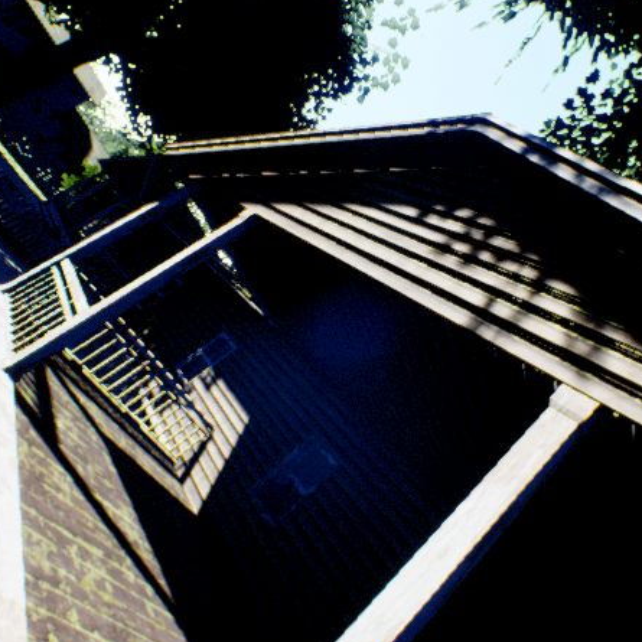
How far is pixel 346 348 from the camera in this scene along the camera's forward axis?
7008mm

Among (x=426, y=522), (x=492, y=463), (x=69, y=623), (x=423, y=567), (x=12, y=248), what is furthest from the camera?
(x=12, y=248)

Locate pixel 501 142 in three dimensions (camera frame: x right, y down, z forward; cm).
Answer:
(184, -182, 434)

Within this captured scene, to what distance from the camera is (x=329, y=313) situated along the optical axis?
21.5ft

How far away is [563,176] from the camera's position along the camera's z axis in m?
3.54

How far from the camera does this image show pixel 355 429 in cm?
950

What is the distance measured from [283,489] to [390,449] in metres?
5.03

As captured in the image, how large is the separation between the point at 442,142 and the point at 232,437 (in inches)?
309

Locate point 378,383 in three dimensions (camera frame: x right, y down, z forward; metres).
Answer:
(0.87, 0.87, 6.74)

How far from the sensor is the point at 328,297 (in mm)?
6103

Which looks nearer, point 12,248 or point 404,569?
point 404,569

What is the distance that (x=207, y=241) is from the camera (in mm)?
6374

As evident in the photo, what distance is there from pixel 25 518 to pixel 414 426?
4.39m

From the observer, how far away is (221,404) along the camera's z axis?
1153 cm

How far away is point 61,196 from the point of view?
27.8 metres

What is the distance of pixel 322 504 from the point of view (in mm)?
8668

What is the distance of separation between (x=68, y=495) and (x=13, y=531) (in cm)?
147

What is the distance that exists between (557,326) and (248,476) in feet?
25.7

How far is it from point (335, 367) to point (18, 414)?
4703 mm

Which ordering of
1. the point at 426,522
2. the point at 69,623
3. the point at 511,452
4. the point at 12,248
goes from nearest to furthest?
the point at 511,452 → the point at 69,623 → the point at 426,522 → the point at 12,248

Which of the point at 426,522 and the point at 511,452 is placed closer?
the point at 511,452

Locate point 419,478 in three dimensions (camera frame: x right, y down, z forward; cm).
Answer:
(176, 270, 825)

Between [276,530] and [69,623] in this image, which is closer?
[69,623]
